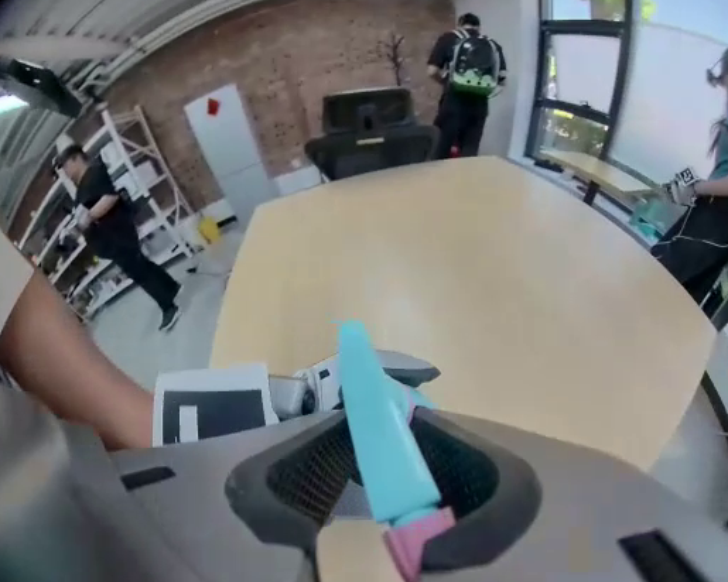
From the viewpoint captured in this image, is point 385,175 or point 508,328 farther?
point 385,175

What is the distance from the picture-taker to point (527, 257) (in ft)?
1.101

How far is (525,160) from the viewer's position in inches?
66.12

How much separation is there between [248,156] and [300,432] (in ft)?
7.854

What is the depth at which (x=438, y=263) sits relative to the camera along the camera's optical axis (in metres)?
0.368

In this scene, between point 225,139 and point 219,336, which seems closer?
point 219,336

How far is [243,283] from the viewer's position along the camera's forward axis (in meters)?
0.453

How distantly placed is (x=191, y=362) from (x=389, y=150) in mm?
1711

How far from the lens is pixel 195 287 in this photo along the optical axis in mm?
1802

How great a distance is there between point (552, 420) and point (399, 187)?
63.9cm

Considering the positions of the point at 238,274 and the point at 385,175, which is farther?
the point at 385,175

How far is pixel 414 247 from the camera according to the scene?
0.406m

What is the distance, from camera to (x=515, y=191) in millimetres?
506

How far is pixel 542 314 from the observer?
25.8cm

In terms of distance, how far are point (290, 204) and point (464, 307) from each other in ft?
2.002

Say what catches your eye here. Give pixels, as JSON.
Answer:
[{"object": "pink collar", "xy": [416, 540]}, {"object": "windows", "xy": [584, 72]}]

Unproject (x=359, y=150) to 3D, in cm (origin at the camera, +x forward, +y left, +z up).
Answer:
(66.3, 2.2, 47.4)

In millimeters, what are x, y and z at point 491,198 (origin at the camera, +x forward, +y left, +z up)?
(491, -330, 251)
